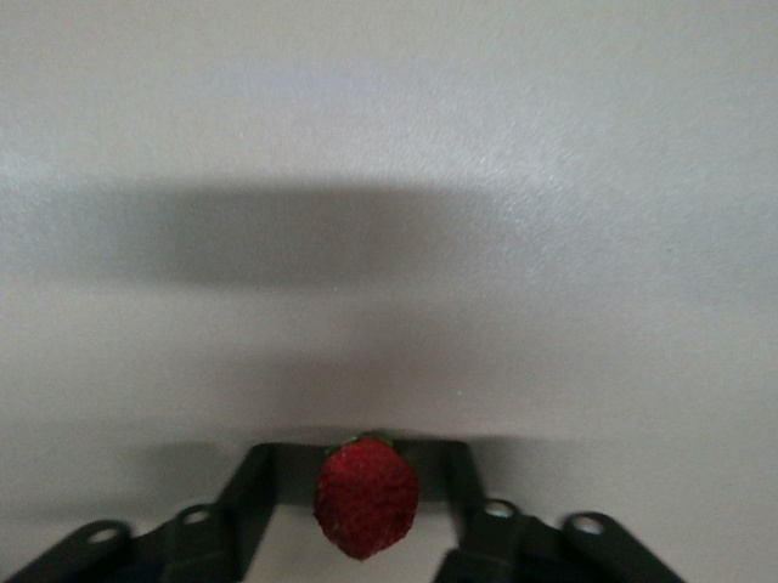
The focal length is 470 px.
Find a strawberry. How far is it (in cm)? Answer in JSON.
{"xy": [366, 501], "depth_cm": 13.2}
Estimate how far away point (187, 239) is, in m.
0.140
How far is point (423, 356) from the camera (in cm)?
14.6
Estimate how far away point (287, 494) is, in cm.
15.5
